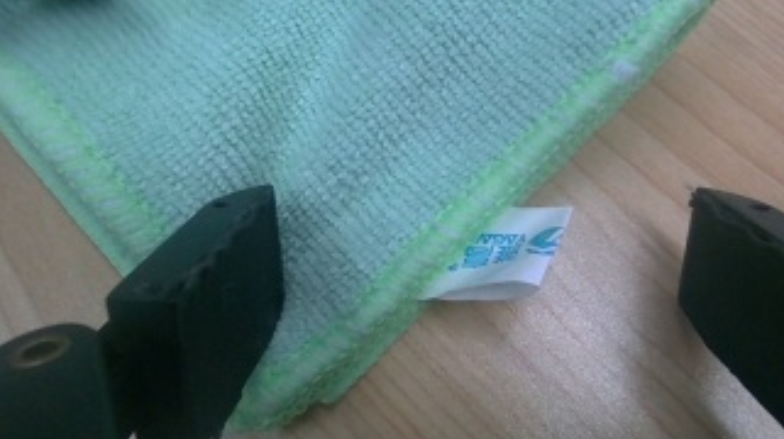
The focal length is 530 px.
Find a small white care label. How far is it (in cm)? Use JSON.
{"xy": [497, 271], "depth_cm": 8.6}
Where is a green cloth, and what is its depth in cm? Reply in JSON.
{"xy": [374, 52], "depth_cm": 9.4}
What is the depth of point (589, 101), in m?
0.088
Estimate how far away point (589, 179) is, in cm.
11.3
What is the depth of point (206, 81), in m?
0.095
